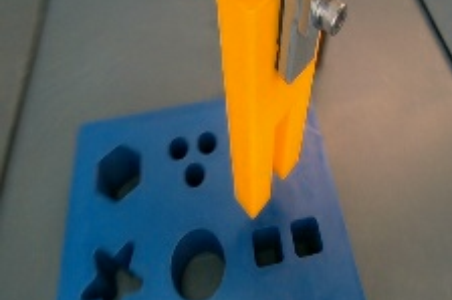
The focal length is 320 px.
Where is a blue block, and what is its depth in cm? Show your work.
Pixel: (152, 192)
Edge pixels: (67, 230), (346, 230)
Size in the image = 346 - 67 = 279 px
Real size ≈ 22.9 cm
Distance from the camera = focal length × real size / size in the image = 320 × 22.9 / 279 = 26.3 cm
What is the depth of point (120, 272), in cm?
27.2
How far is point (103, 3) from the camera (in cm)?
45.0
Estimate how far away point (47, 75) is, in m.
0.391
